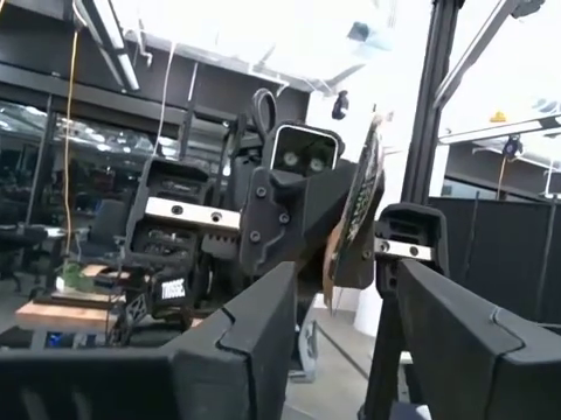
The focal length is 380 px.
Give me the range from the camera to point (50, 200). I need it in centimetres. 407 cm
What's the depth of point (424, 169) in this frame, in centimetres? 58 cm
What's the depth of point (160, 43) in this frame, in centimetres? 430 cm
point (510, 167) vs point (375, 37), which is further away point (510, 167)
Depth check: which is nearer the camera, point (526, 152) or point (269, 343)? point (269, 343)
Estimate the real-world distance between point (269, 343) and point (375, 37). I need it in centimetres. 324 cm
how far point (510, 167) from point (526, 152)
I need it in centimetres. 24 cm
